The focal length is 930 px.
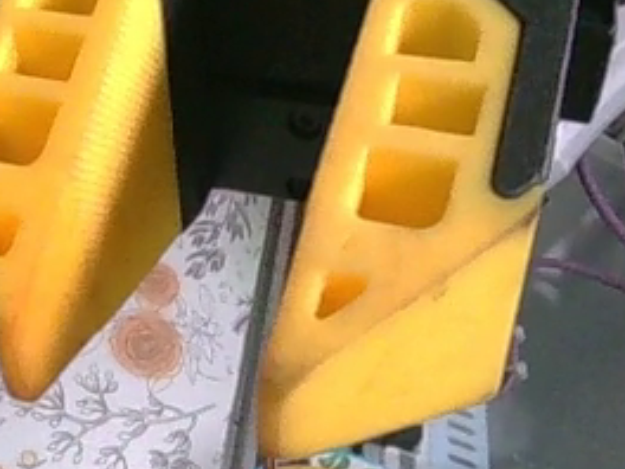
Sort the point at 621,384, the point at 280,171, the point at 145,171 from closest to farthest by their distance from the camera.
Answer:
the point at 145,171 → the point at 280,171 → the point at 621,384

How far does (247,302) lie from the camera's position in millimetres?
527

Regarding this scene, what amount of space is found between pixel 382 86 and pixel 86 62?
3.9 centimetres

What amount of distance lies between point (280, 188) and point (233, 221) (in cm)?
38.6

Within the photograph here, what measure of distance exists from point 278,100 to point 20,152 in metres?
0.06

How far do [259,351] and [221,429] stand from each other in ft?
0.19

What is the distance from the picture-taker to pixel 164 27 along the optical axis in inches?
5.44

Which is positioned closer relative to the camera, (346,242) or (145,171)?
(346,242)

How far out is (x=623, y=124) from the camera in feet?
2.71

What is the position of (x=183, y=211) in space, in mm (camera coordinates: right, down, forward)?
(-23, -4, 164)

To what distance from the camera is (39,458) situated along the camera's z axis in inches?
16.26

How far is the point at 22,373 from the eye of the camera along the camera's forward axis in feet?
0.35

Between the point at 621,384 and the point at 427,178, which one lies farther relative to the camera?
the point at 621,384

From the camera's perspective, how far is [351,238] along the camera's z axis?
0.343 ft

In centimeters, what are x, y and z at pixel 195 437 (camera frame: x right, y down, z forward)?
(-5.8, 9.9, 45.8)

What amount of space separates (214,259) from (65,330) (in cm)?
41.9

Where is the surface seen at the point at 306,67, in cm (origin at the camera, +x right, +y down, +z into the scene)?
(-0.1, -2.9, 16.1)

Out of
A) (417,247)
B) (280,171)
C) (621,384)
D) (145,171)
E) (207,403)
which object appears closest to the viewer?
(417,247)

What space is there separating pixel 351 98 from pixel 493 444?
466 mm

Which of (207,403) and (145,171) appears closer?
(145,171)

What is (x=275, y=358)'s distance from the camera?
9.9 cm

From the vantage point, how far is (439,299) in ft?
0.34

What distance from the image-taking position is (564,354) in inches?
24.69
